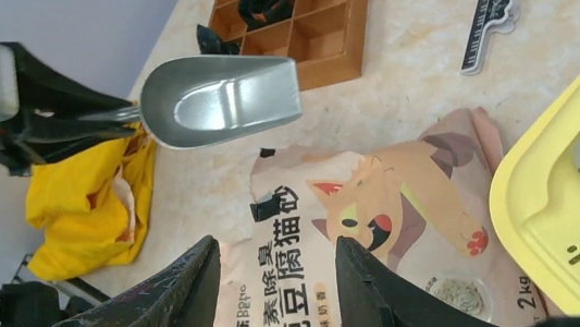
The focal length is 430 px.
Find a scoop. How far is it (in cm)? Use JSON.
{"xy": [201, 100], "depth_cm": 39.3}
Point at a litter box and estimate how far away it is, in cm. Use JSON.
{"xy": [563, 230], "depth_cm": 27.7}
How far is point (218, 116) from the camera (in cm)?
39.0
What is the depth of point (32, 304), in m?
0.508
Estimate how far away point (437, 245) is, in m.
0.348
